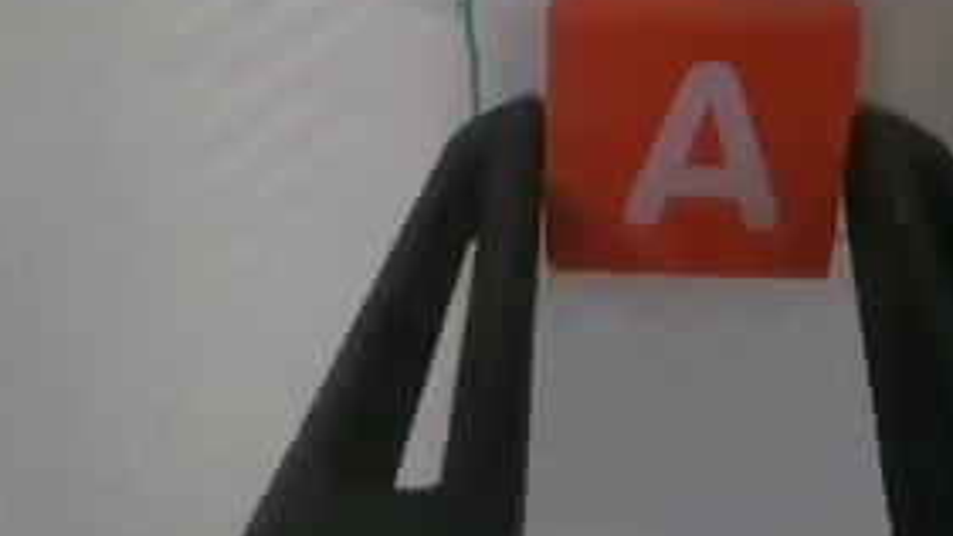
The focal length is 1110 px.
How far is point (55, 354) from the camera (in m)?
0.14
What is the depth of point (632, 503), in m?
0.15
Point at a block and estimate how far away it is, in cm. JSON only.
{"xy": [703, 59], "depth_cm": 10.7}
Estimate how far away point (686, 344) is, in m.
0.14
